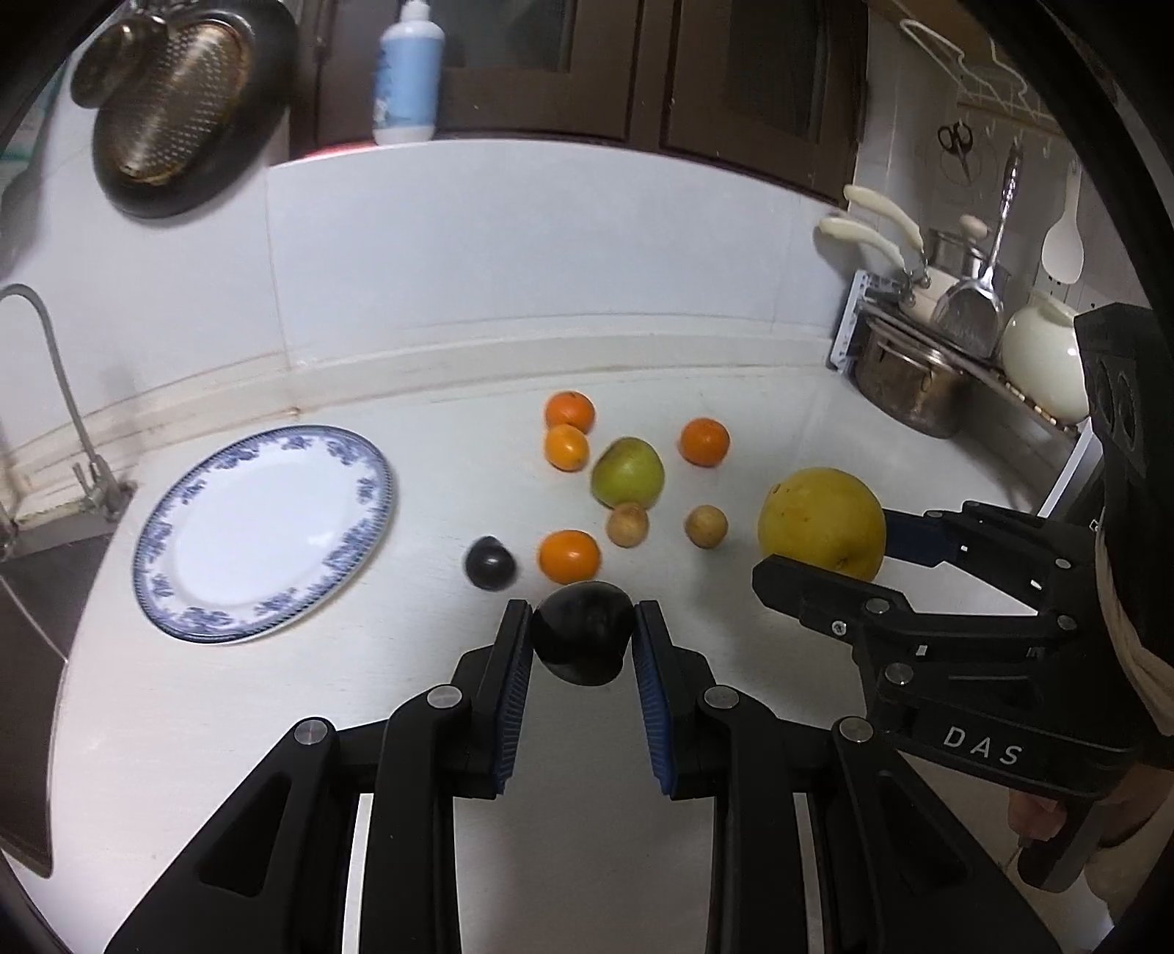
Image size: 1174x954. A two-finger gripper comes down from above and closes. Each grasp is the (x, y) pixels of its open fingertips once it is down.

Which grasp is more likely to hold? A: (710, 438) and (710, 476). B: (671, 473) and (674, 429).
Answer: A

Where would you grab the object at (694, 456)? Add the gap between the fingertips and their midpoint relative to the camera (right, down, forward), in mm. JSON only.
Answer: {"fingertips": [[667, 446], [735, 460]], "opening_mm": 59, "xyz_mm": [99, -37, 361]}

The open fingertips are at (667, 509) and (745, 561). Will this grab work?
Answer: Yes

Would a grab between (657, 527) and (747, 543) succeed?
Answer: Yes

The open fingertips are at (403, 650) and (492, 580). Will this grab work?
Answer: No

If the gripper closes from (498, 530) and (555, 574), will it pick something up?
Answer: No

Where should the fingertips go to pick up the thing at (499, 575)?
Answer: [[445, 579], [533, 572]]

